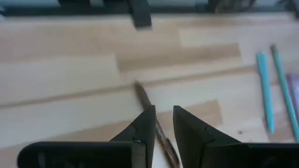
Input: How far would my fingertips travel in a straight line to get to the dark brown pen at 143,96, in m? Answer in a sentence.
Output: From the end effector fingertips to the dark brown pen at 143,96 it is 0.091 m.
